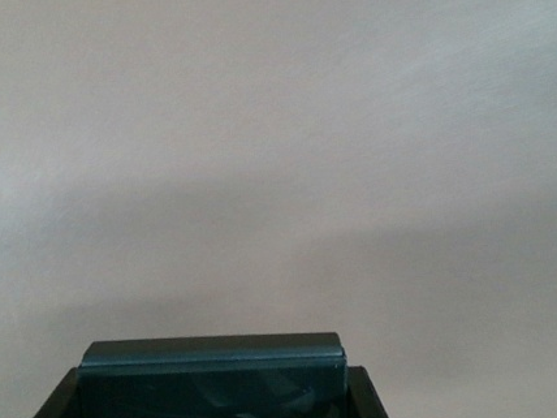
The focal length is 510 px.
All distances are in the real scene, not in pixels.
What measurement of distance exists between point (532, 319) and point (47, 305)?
255 millimetres

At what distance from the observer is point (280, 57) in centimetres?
24.8

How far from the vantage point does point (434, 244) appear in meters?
0.26

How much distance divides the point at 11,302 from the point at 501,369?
0.26 meters

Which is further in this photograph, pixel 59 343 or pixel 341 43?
pixel 59 343

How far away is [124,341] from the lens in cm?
14.6

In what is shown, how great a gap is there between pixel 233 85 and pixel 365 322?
0.455 feet

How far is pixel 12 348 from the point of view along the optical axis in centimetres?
27.2

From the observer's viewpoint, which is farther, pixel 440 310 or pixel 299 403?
pixel 440 310

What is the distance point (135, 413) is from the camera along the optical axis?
13.7 centimetres

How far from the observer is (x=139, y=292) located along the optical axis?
10.46 inches

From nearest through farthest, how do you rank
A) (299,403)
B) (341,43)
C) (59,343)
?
(299,403), (341,43), (59,343)

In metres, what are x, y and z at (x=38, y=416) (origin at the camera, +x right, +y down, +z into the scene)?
(-0.060, 0.051, 0.122)

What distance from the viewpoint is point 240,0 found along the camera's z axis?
0.804 feet

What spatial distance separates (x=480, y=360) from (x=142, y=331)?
178 mm

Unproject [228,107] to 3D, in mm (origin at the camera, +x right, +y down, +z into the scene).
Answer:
(-25, -51, 252)

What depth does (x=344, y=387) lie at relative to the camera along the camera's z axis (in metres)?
0.14

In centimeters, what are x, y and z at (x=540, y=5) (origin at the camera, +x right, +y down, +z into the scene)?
(12.4, -9.6, 24.1)

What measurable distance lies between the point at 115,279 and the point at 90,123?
0.08 metres

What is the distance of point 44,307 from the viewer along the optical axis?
0.27 metres

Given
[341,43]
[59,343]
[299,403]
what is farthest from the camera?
[59,343]

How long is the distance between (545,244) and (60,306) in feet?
0.83
